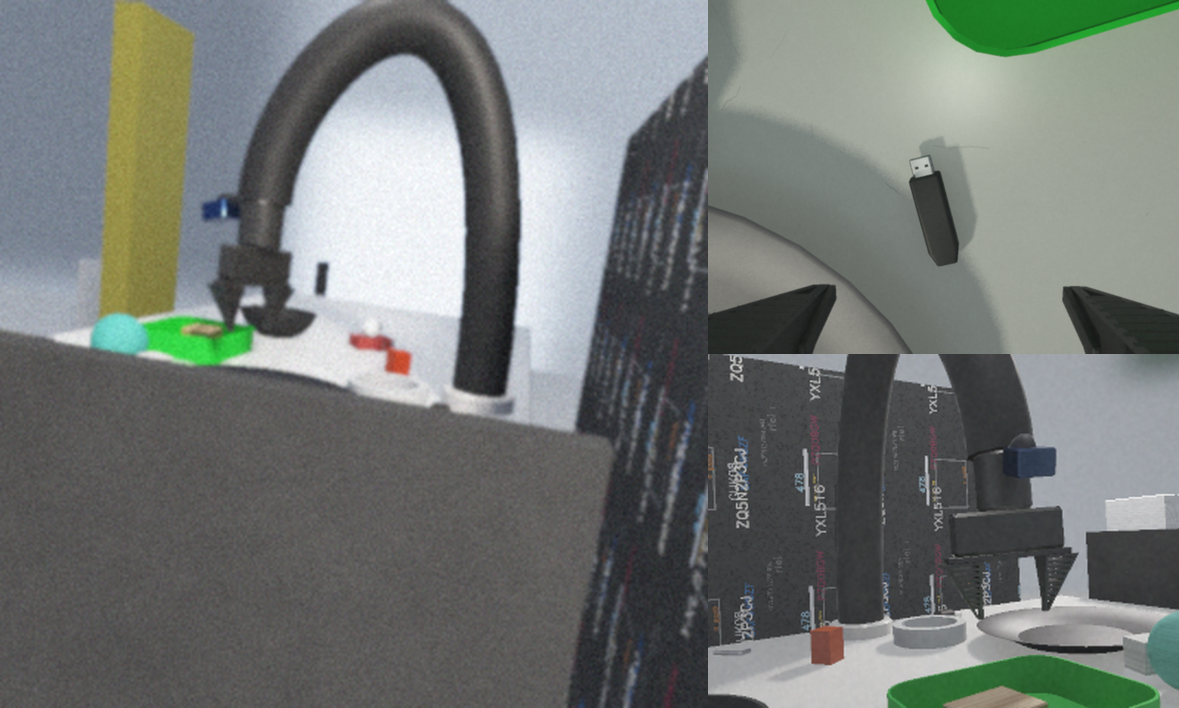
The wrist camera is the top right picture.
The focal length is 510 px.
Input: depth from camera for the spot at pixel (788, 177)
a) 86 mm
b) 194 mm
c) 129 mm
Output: b)
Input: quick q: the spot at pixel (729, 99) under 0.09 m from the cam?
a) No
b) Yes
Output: a)
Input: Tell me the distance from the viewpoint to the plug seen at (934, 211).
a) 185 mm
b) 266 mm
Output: a)
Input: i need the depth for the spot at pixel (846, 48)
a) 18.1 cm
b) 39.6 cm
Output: a)
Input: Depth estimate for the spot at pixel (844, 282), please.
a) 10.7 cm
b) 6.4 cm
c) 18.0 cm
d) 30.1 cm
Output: c)
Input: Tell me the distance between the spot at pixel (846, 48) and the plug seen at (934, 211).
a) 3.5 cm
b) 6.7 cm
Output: b)
